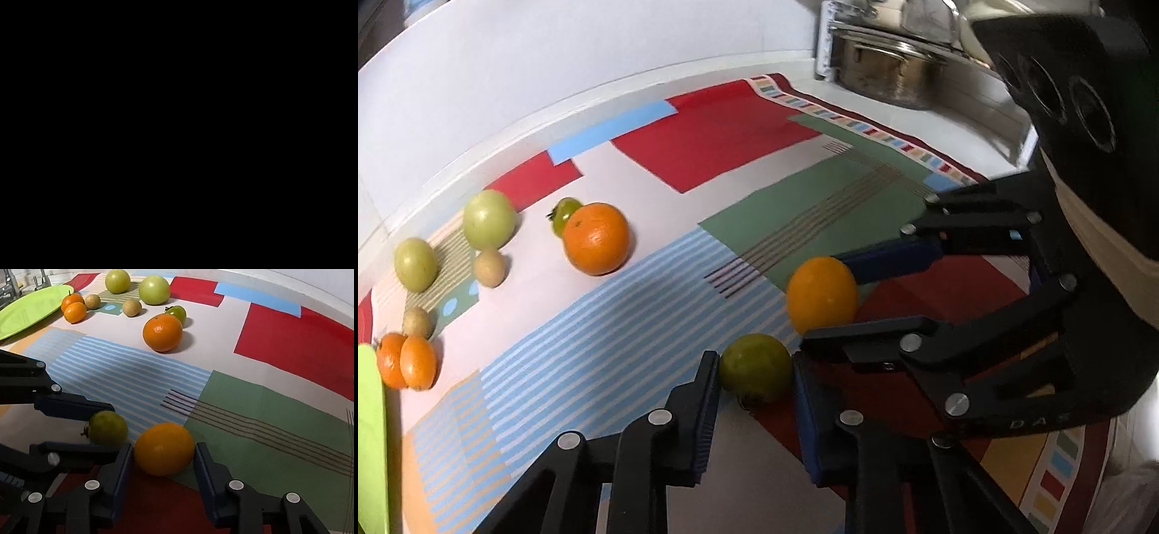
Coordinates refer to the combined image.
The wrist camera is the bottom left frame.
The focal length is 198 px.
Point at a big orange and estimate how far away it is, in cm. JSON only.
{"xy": [162, 332], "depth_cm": 18.2}
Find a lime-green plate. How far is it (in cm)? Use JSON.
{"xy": [23, 313], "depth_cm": 32.2}
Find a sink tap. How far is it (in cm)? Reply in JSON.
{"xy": [13, 284], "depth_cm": 48.2}
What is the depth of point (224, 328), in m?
0.233
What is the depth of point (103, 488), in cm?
7.5
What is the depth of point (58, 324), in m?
0.267
